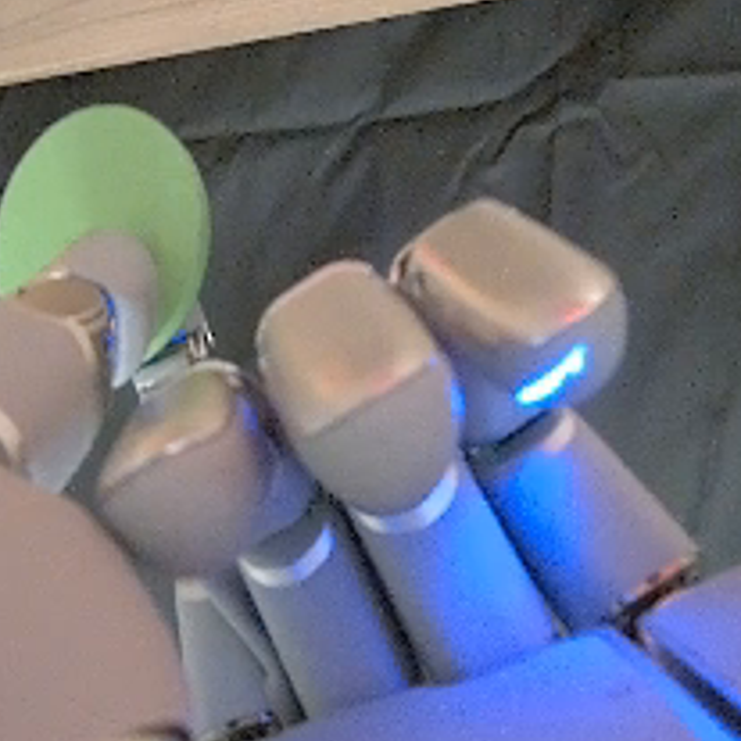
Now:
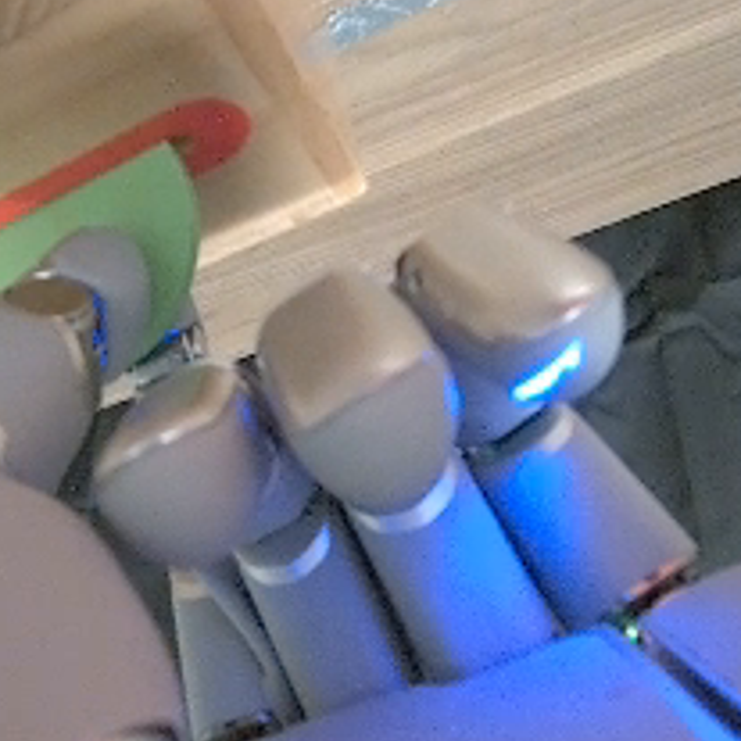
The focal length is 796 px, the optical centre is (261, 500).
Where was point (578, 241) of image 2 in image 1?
[507, 2]
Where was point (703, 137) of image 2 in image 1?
out of view
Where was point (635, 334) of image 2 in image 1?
[537, 115]
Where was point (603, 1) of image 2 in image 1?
out of view
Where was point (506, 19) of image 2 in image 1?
out of view
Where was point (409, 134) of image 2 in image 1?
out of view
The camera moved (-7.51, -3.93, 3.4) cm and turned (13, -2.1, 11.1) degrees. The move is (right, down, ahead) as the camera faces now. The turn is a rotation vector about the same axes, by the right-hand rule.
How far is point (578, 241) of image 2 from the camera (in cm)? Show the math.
In image 1: (507, 2)
Lens distortion: small, but non-square pixels can throw off triangulation
Estimated depth ≈ 49.9 cm
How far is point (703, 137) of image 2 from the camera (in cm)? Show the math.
In image 1: out of view, so can't triangulate
Estimated depth ≈ 40.4 cm
